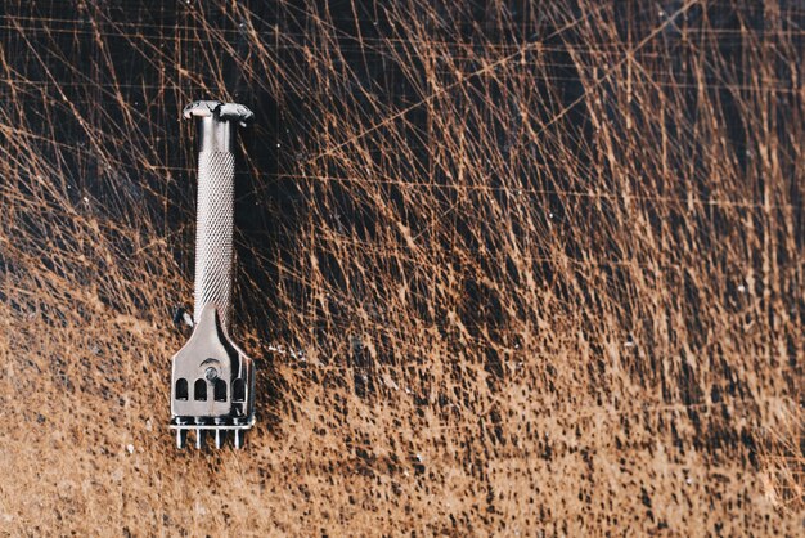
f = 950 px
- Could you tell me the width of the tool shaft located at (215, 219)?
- Around 0.5 in
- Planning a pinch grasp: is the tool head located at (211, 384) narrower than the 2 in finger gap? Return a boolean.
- True
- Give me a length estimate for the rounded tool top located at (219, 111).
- Around 0.9 in
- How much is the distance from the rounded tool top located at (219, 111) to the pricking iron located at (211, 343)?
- Around 3.0 in
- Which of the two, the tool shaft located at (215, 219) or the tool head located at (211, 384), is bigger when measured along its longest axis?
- The tool shaft
